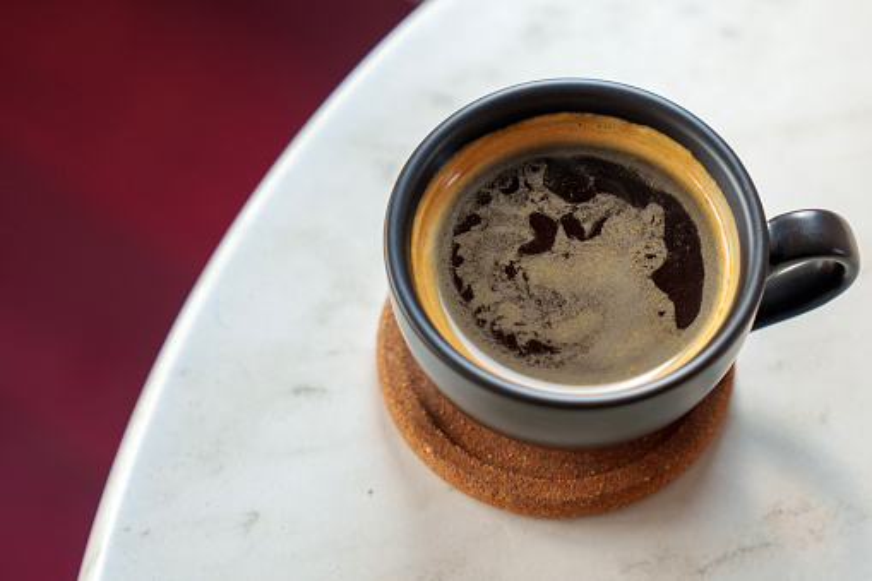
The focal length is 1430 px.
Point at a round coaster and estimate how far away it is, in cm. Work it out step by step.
Pixel: (535, 463)
Opposite edges: (391, 415), (679, 473)
Size in pixels = sqrt((679 - 391)^2 + (473 - 415)^2) = 294 px
Real size ≈ 7.8 cm
Distance from the camera = focal length * real size / size in pixels = 1430 * 7.8 / 294 = 37.9 cm
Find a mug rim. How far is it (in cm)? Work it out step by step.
Pixel: (549, 101)
Opposite edges: (388, 204), (764, 242)
Size in pixels = sqrt((764 - 388)^2 + (242 - 204)^2) = 378 px
Real size ≈ 9.2 cm
Distance from the camera = focal length * real size / size in pixels = 1430 * 9.2 / 378 = 34.8 cm
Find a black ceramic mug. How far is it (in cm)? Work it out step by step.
Pixel: (645, 405)
Opposite edges: (391, 292), (857, 257)
Size in pixels = sqrt((857 - 391)^2 + (292 - 257)^2) = 467 px
Real size ≈ 11.1 cm
Distance from the camera = focal length * real size / size in pixels = 1430 * 11.1 / 467 = 34.0 cm
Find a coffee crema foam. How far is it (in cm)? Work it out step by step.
Pixel: (576, 254)
Opposite edges: (412, 244), (737, 264)
Size in pixels = sqrt((737 - 412)^2 + (264 - 244)^2) = 326 px
Real size ≈ 8.3 cm
Distance from the camera = focal length * real size / size in pixels = 1430 * 8.3 / 326 = 36.4 cm
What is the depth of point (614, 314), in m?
0.36
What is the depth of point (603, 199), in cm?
37.5
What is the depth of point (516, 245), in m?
0.37
